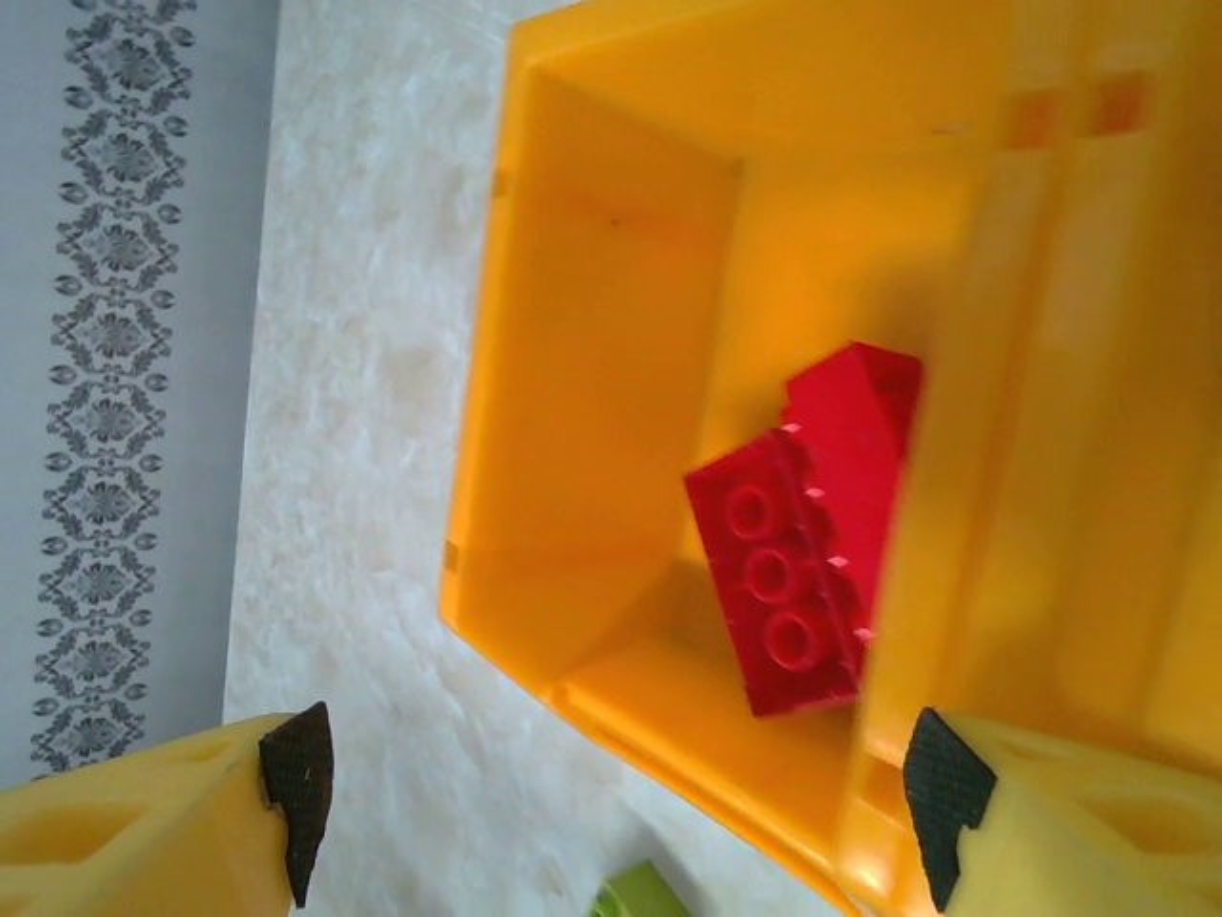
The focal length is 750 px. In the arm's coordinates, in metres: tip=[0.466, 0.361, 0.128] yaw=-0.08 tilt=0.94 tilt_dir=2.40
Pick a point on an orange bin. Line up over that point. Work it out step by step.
Orange bin: pixel (745, 186)
Spot straight below the gripper: (974, 645)
Error right in the picture ≈ -0.056 m
Error up in the picture ≈ 0.123 m
Picture right, in the arm's axes = (cos(yaw), sin(yaw)) = (cos(-0.08), sin(-0.08)) = (0.997, -0.080)
Picture up, in the arm's axes = (-sin(yaw), cos(yaw)) = (0.080, 0.997)
Move = error right × picture right + error up × picture up = -0.056 × (0.997, -0.080) + 0.123 × (0.080, 0.997) = (-0.046, 0.127) m
Target = tip + move = (0.466, 0.361) + (-0.046, 0.127) = (0.420, 0.488) m
Length of the move = √((-0.046)² + 0.127²) = 0.135 m
Already lined up (within 0.02 m)? 0.135 ≥ 0.02, so no
